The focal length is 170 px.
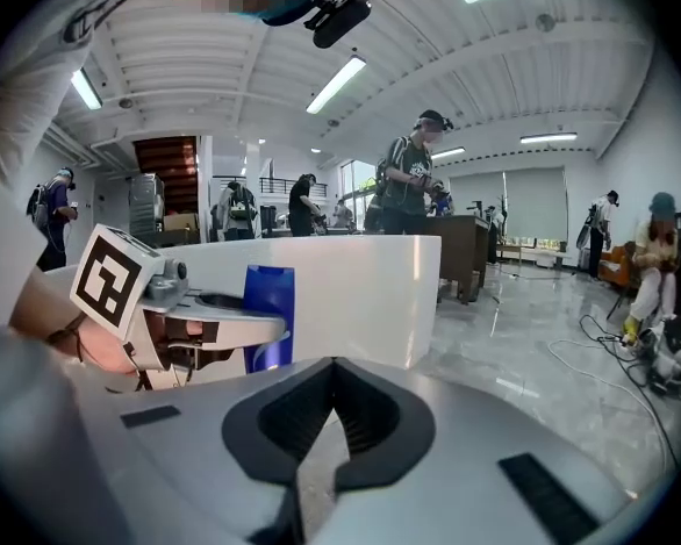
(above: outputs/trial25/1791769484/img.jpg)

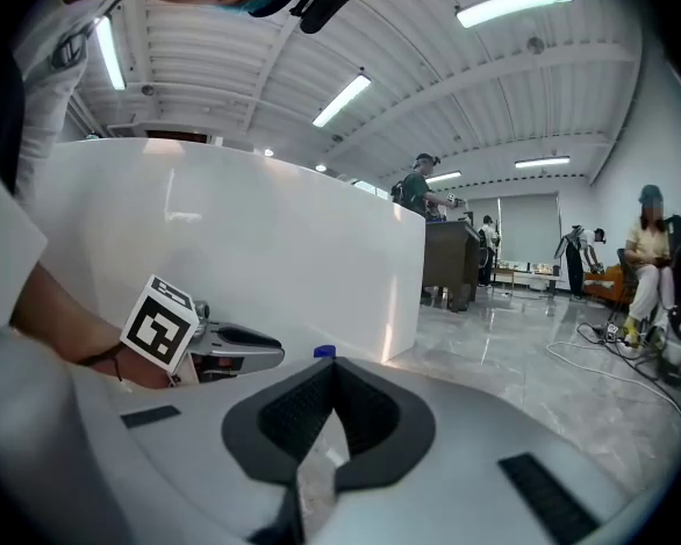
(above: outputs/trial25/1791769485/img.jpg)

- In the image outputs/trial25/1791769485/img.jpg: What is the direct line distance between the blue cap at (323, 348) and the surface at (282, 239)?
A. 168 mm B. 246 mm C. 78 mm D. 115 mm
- B
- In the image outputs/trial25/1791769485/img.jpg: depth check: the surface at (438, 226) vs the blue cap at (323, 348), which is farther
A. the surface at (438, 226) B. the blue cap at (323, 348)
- A
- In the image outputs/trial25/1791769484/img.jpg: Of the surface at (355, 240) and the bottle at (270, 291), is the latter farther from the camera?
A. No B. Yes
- A
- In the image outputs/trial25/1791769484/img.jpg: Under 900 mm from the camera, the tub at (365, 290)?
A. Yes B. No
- A
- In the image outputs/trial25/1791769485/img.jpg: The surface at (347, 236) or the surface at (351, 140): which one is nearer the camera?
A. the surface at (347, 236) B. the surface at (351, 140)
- A
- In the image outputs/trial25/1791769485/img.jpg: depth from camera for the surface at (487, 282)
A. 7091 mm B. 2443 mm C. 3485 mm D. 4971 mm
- C
